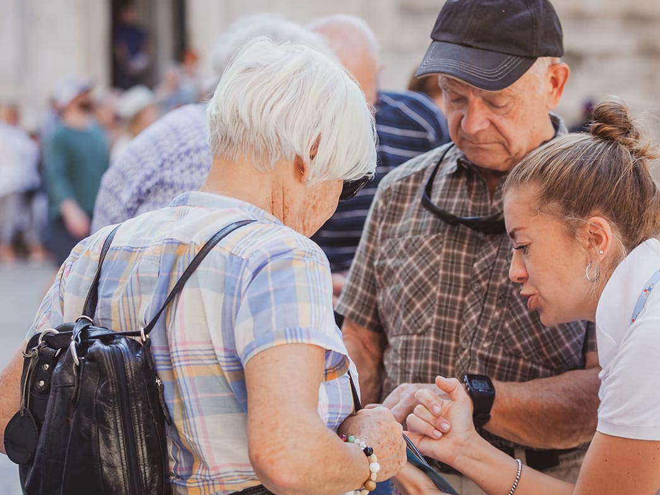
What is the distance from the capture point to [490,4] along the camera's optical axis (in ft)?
8.34

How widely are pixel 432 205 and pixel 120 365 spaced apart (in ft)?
4.11

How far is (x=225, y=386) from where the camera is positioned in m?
1.71

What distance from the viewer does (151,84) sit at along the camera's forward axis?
17.7 meters

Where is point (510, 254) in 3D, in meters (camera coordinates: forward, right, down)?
(2.58, 0.46, 0.02)

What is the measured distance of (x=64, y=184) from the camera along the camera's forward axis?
729cm

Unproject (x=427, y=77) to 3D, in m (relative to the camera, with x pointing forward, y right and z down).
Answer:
(4.32, 0.42, -0.73)

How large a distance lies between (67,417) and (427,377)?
3.93 feet

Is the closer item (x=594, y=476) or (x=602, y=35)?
(x=594, y=476)

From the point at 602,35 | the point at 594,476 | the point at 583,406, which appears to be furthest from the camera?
the point at 602,35

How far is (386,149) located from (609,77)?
13865mm

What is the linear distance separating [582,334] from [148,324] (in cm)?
127

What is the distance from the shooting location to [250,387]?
160 centimetres

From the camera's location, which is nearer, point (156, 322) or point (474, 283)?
point (156, 322)

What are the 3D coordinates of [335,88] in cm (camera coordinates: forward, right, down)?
(182, 1, -29)

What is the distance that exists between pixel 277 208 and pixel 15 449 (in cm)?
64

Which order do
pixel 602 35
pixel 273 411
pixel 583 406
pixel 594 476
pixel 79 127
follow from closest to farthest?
1. pixel 273 411
2. pixel 594 476
3. pixel 583 406
4. pixel 79 127
5. pixel 602 35

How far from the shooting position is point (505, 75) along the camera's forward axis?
248 cm

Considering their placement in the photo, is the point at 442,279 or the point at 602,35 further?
the point at 602,35

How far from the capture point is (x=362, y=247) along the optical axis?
9.48 ft

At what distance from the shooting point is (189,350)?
1.70m

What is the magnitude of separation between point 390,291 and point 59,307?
1.07 meters

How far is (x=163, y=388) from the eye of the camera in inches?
67.8
